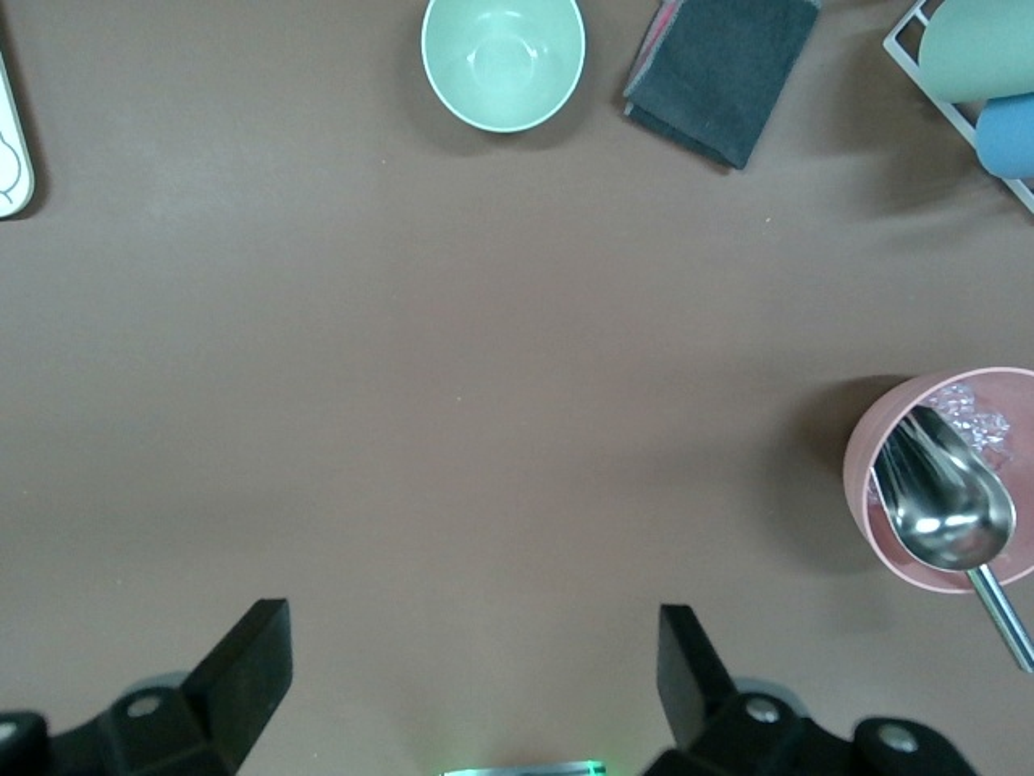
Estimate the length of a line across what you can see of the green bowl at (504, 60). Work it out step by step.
Actual size ≈ 12.1 cm
Edge pixels: (424, 66), (582, 66)
Size in the image = 582 - 424 = 158 px
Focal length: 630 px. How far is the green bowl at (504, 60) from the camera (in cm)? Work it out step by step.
Distance = focal length * actual size / size in the image = 630 * 12.1 / 158 = 48.2 cm
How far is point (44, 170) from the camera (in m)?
0.513
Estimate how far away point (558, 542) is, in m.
0.605
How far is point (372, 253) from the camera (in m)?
0.537
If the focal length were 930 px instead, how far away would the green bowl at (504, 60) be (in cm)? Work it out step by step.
Distance = focal length * actual size / size in the image = 930 * 12.1 / 158 = 71.2 cm
